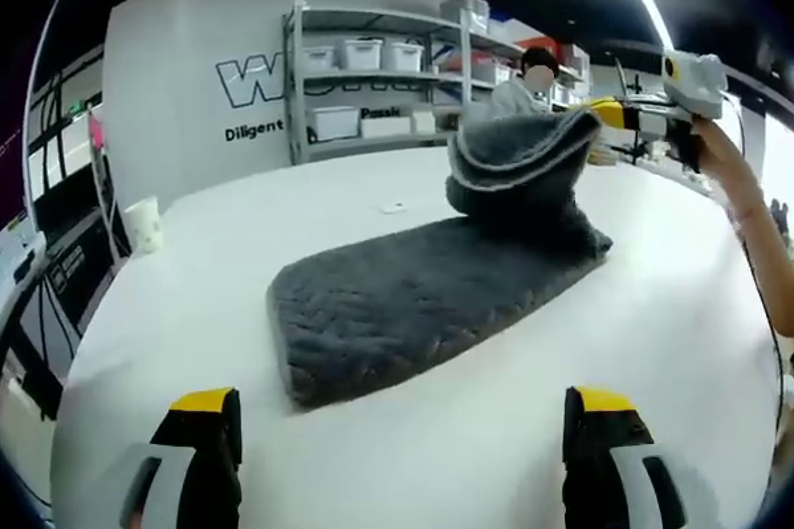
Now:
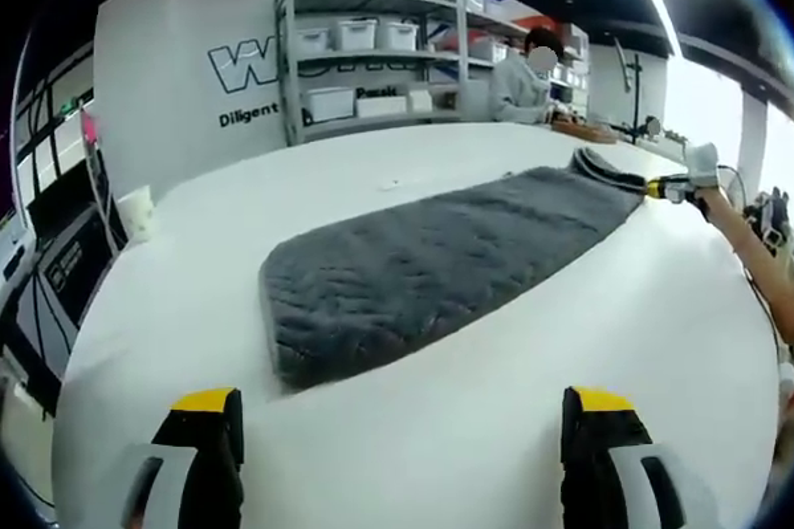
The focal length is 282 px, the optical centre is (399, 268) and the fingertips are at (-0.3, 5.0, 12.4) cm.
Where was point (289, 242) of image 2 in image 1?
[297, 264]
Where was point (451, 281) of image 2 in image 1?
[456, 305]
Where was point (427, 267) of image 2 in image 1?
[433, 291]
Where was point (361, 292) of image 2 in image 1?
[368, 316]
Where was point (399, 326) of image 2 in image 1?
[405, 350]
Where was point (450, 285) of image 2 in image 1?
[454, 309]
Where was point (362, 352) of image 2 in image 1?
[371, 374]
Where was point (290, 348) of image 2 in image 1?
[302, 369]
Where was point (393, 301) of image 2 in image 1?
[399, 325]
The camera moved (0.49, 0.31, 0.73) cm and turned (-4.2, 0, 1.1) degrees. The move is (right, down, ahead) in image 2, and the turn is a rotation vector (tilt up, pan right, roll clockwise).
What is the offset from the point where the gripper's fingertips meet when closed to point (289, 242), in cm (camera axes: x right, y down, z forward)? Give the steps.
Match in image 1: (297, 264)
Lens distortion: small
Corrected for the turn = (297, 264) rotated by (4.2, 0, -1.1) degrees = (296, 245)
Disparity in x = 296 − 289 = 7 px, too small to triangulate
Depth ≈ 25.4 cm
Right of the camera ≈ -10.6 cm
Down from the camera ≈ -2.5 cm
Offset = (right, down, depth) − fingertips = (-10.6, -2.5, 25.4) − (-0.3, 5.0, 12.4) = (-10.3, -7.5, 13.0) cm
Between the fingers? no
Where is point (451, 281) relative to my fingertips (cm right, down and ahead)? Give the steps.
Match in image 1: (456, 305)
Lens distortion: small
Corrected for the turn = (456, 305) rotated by (4.2, 0, -1.1) degrees = (456, 283)
Disparity in x = 456 − 451 = 5 px, too small to triangulate
Depth ≈ 19.7 cm
Right of the camera = (x − centre x) × depth ÷ focal length = (451 − 399) × 19.7 ÷ 282 = 3.6 cm
Down from the camera = (y − centre y) × depth ÷ focal length = (281 − 268) × 19.7 ÷ 282 = 0.9 cm
Offset = (right, down, depth) − fingertips = (3.6, 0.9, 19.7) − (-0.3, 5.0, 12.4) = (3.9, -4.1, 7.3) cm
Between the fingers? no
